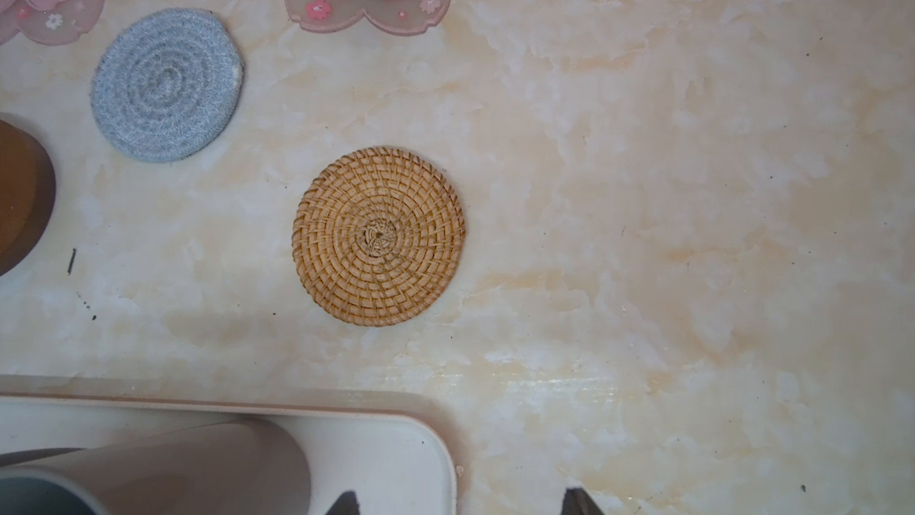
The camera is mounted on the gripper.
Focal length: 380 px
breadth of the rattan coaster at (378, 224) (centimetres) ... 10.6
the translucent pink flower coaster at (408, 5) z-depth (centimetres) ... 26.8
